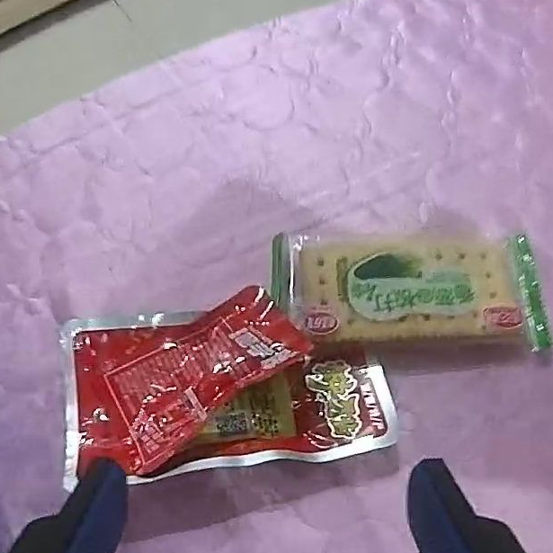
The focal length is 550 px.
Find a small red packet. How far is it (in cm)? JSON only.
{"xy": [147, 393], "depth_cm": 22.3}
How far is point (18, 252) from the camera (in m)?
0.29
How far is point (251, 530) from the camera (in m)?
0.21
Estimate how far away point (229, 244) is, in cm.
27.9
